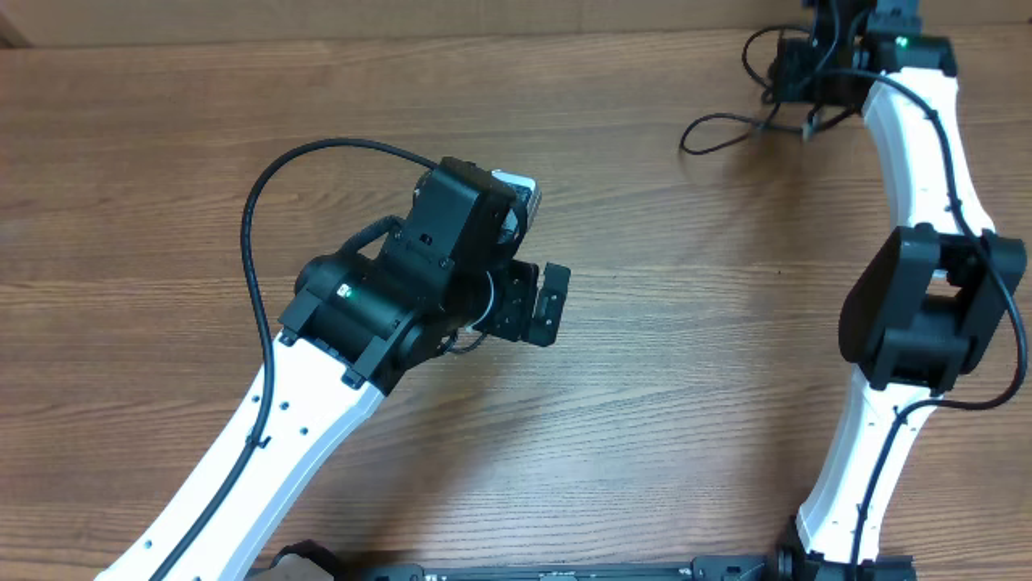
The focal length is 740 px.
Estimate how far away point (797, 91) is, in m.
0.824
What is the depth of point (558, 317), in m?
0.593
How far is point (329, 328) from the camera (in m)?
0.422
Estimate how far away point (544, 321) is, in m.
0.598
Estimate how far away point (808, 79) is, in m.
0.804
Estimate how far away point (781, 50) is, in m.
0.814
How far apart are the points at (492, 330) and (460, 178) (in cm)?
16.8
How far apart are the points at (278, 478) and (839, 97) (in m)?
0.678
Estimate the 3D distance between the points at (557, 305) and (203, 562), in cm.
31.4
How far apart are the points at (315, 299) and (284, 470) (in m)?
0.097
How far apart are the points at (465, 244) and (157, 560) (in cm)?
25.2
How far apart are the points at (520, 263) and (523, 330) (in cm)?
5.2
